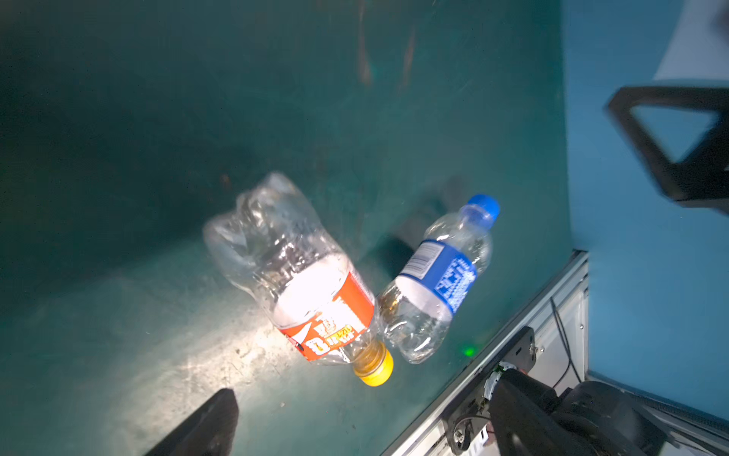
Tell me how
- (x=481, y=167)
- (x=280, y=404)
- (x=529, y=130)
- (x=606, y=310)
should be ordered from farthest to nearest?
1. (x=606, y=310)
2. (x=529, y=130)
3. (x=481, y=167)
4. (x=280, y=404)

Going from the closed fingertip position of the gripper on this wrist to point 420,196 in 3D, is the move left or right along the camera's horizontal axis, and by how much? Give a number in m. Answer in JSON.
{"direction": "right", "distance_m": 0.062}

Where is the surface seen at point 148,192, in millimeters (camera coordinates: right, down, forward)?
(-122, -30, 148)

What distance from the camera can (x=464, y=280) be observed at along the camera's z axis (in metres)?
0.215

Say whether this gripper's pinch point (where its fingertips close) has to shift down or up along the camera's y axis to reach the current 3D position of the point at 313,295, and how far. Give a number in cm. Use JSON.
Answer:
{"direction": "up", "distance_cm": 2.6}

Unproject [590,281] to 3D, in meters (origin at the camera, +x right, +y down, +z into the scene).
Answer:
(0.426, 0.057, 0.469)

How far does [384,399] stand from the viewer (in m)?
0.263

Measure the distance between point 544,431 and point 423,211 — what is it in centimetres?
21.1

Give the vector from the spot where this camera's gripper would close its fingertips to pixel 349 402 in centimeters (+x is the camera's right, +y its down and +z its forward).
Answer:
(-0.9, 8.5, 14.6)

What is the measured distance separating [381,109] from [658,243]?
1.489ft

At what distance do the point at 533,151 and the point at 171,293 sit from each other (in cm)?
43.4

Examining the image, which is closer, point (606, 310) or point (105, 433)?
point (105, 433)

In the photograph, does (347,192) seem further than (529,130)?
No

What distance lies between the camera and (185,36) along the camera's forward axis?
14.8 cm

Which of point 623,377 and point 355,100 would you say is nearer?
point 355,100

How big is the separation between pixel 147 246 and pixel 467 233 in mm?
235

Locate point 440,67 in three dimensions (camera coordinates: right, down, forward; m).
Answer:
(0.080, -0.165, 0.251)

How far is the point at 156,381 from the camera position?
16.0 cm

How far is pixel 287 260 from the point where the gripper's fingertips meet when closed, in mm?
72

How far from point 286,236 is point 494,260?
29.7 cm

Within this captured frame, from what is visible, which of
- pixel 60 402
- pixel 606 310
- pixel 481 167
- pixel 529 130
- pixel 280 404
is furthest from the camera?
pixel 606 310

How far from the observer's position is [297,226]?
0.141 m

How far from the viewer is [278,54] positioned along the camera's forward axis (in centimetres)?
17.5

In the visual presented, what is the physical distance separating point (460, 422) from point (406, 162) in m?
0.300

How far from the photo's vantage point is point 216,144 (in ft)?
0.533

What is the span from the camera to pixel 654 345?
1.438 feet

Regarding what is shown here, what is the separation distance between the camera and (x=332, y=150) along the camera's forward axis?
0.664 ft
